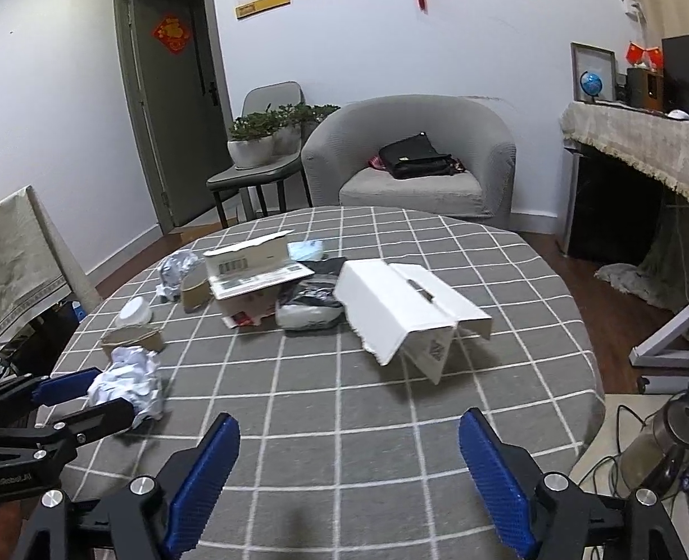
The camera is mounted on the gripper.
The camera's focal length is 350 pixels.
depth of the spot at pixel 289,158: 152 cm
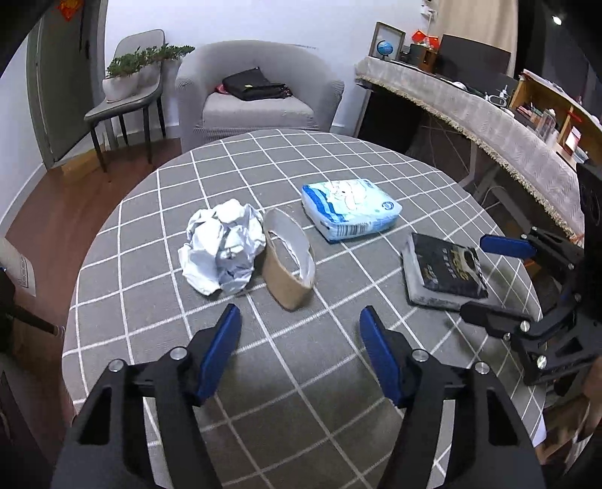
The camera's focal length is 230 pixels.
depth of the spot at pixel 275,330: 12 cm
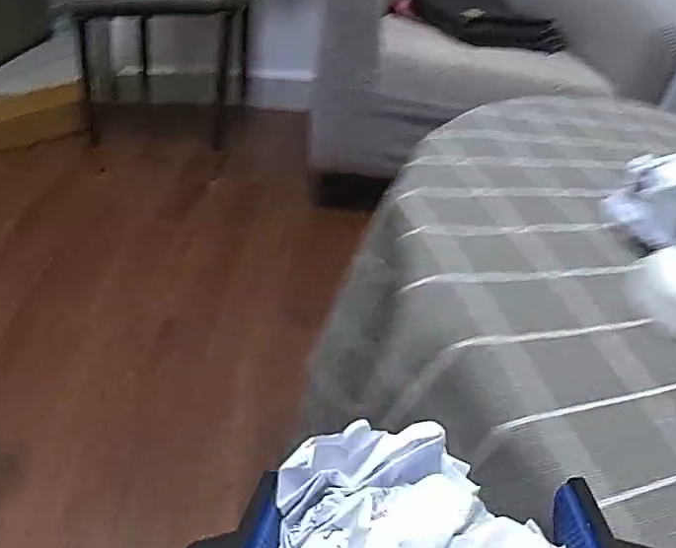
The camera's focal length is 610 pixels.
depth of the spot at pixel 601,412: 16 cm
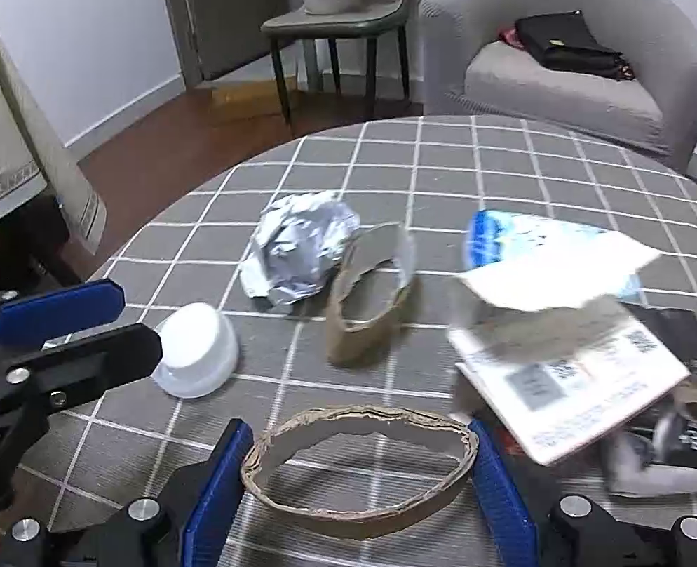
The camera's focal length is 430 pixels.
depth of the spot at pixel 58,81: 145 cm
